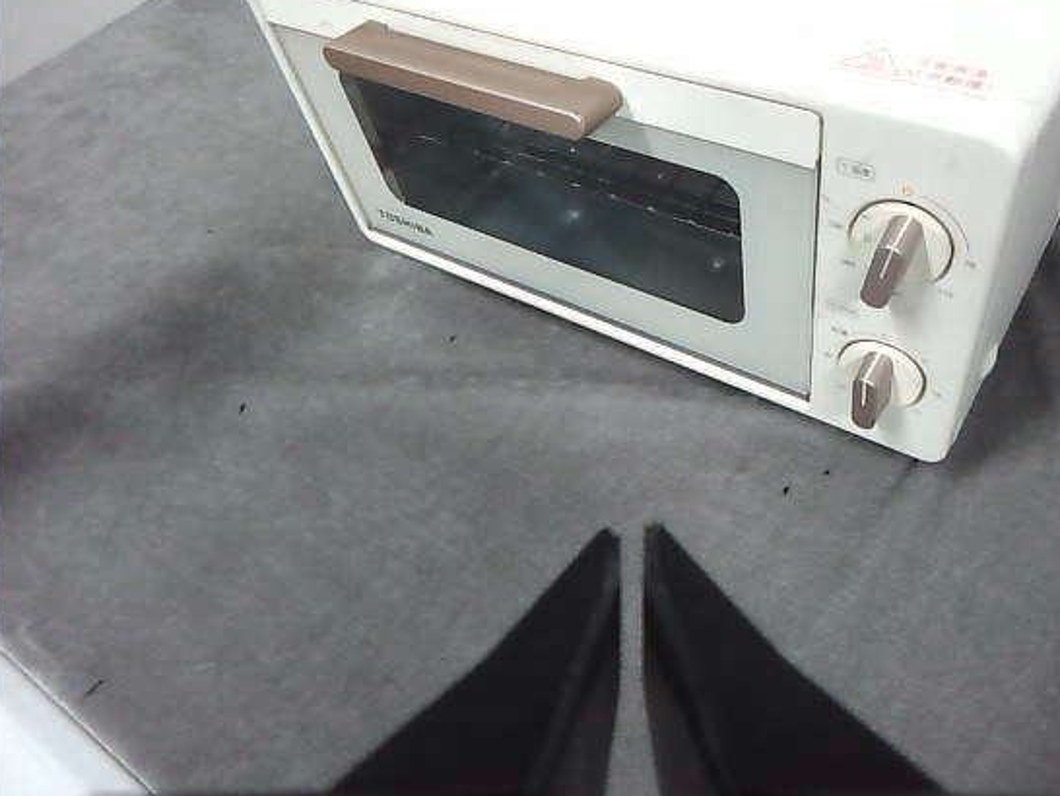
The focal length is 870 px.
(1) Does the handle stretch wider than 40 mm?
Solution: no
